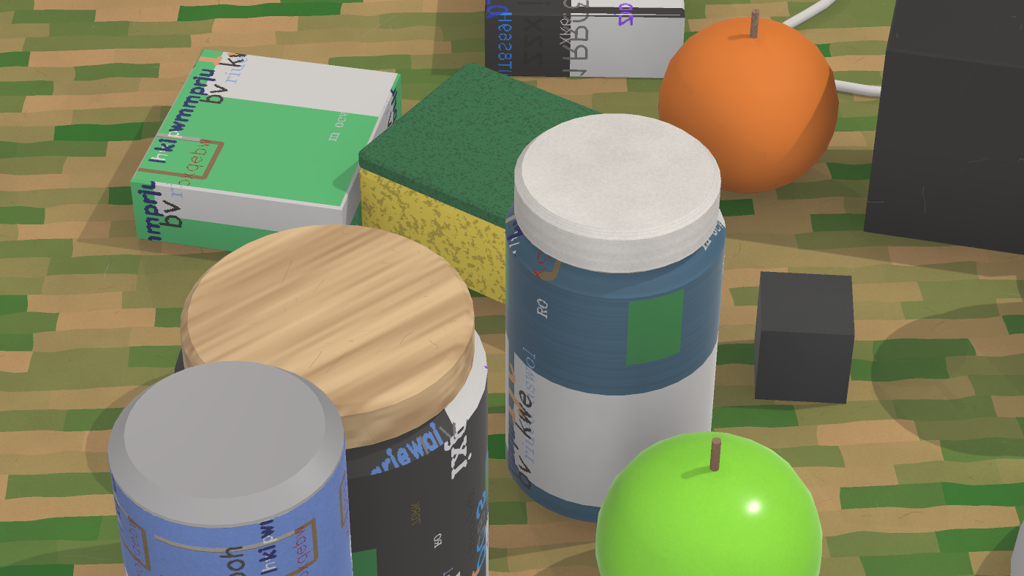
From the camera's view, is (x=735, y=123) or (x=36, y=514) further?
(x=735, y=123)

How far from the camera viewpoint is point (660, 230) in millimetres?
624

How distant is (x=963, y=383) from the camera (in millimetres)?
742

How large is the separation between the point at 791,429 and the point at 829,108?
124mm

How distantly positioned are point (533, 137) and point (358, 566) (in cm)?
22.0

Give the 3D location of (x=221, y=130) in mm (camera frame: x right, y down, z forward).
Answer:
(-98, -53, 801)

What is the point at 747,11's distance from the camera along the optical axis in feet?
2.96

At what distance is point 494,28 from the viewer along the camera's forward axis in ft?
2.81

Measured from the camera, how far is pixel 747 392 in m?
0.74

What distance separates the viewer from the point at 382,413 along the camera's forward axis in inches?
22.52

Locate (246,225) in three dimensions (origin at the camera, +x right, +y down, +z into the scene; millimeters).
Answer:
(-87, -21, 782)

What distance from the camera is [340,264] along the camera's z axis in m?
0.61

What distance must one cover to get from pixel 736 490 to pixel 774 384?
110 mm

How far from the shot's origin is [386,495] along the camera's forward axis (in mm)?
585

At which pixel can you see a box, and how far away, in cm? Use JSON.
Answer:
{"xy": [260, 150], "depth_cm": 79.2}

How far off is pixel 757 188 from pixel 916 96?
67mm

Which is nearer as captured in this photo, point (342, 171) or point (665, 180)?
point (665, 180)

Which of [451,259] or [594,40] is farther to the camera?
[594,40]
